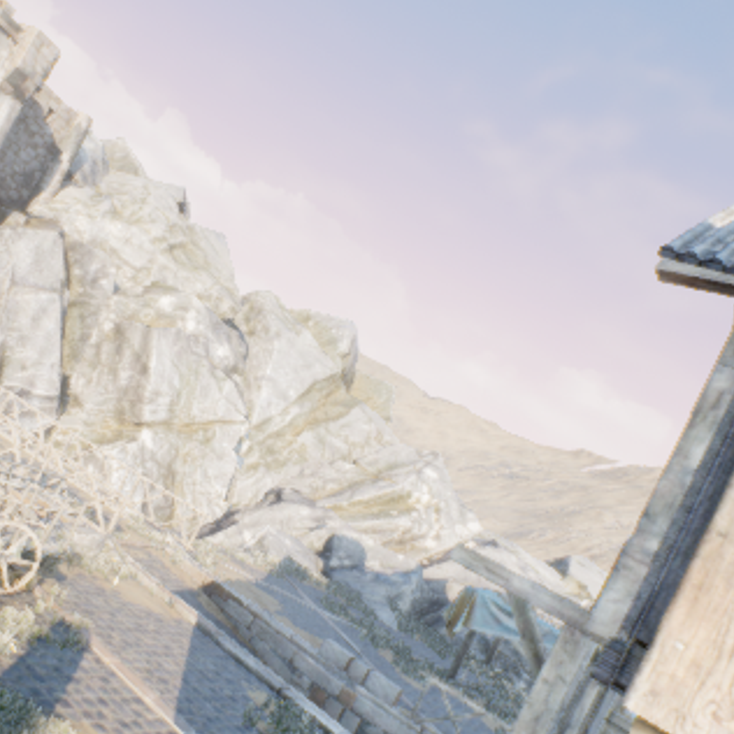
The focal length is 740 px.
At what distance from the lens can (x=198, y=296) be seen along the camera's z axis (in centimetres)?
4179

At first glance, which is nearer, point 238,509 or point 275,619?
point 275,619

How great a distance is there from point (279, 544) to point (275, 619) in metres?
10.3

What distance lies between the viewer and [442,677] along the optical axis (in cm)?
2368

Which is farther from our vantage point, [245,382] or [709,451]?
[245,382]

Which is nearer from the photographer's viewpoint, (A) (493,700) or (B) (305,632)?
(B) (305,632)

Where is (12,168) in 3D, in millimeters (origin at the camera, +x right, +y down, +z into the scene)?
(-17916, -9974, 34722)

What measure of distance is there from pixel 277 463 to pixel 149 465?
678 cm

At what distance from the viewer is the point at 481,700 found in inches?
926

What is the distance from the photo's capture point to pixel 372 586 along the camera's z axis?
101 feet

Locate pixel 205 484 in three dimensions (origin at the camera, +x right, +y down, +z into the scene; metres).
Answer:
(-8.29, 5.87, 36.10)

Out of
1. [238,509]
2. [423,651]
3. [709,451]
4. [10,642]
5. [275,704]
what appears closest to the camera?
[709,451]

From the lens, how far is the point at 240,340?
41.4m

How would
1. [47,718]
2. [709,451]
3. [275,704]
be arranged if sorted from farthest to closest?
[275,704], [47,718], [709,451]

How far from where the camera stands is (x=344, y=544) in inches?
1322

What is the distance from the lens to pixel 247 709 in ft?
38.4

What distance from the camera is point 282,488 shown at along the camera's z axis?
3715 centimetres

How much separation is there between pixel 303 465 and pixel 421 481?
20.0ft

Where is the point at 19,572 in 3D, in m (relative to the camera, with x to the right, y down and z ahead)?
(-5.81, 3.43, 11.49)

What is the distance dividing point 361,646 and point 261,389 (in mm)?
19426

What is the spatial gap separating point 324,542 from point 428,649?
7.44 m

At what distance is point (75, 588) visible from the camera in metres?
12.9

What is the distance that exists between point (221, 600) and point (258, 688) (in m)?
5.71
